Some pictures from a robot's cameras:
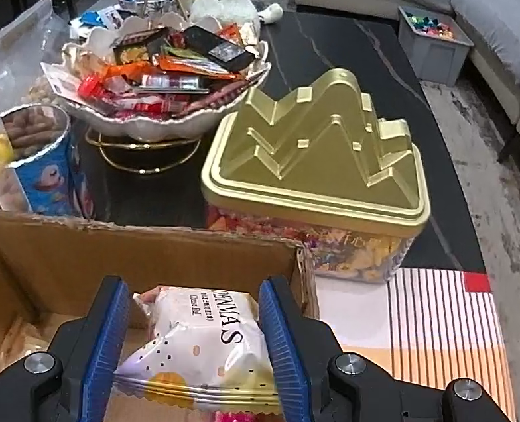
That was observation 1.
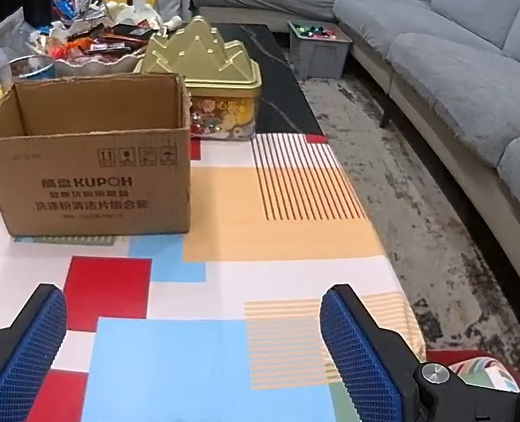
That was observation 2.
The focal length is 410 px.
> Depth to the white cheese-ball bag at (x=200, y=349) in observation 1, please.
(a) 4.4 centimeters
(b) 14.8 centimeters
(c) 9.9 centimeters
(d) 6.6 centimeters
c
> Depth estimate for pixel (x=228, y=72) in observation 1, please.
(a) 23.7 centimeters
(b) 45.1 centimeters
b
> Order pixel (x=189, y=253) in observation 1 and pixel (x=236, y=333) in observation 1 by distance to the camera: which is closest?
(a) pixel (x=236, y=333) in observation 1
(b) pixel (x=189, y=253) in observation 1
a
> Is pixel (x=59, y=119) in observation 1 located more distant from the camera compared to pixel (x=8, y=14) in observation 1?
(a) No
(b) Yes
a
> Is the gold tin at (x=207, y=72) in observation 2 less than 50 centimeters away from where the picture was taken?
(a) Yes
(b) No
b
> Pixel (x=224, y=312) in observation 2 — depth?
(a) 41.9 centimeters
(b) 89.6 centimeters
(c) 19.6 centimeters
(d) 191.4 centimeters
a
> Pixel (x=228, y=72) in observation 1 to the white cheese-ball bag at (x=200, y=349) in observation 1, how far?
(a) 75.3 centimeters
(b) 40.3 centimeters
b
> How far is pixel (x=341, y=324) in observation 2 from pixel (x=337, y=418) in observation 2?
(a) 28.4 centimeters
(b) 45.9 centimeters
a
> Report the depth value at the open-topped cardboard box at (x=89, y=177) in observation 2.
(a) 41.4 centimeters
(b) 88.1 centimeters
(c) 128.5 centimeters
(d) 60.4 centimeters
a
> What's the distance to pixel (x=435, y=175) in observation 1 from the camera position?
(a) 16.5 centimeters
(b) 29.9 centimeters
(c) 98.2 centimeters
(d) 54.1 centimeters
d
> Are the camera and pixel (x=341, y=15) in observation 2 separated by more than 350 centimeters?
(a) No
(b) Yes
a
